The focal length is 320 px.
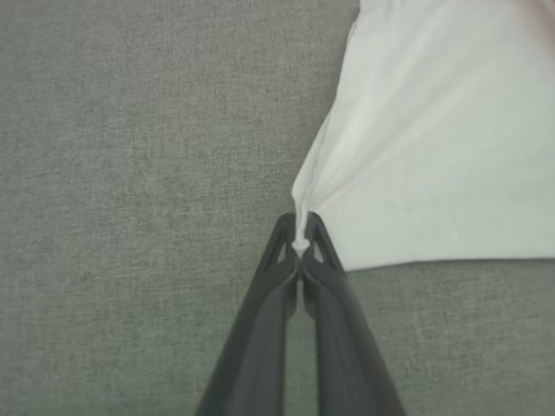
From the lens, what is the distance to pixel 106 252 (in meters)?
0.118

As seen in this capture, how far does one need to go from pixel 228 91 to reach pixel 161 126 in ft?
0.104

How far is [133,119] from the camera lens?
0.134 m

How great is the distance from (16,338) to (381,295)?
0.425ft

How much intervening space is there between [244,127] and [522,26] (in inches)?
5.28

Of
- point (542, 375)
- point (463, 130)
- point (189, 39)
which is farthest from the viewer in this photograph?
point (189, 39)

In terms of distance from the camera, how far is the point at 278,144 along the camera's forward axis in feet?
0.412

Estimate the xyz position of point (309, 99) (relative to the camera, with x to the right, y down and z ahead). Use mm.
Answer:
(13, -45, 131)

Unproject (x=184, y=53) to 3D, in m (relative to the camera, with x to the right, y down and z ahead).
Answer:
(-0.042, -0.070, 0.143)

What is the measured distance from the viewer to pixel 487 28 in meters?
0.135

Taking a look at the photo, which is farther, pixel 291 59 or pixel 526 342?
pixel 291 59

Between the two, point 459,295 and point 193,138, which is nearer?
point 459,295

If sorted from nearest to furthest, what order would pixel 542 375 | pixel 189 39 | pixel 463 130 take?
pixel 542 375 < pixel 463 130 < pixel 189 39

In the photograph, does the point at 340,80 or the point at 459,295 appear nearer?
the point at 459,295

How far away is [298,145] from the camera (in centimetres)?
12.5

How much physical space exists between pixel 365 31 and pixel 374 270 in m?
0.105

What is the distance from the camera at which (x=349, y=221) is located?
0.386 ft

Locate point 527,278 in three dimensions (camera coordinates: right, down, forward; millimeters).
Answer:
(88, 25, 107)

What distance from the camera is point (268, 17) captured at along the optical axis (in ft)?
0.479

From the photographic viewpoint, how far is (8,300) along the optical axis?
0.116 m

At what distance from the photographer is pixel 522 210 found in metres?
0.115

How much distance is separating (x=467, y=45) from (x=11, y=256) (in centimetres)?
20.6

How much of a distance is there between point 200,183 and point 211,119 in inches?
1.12
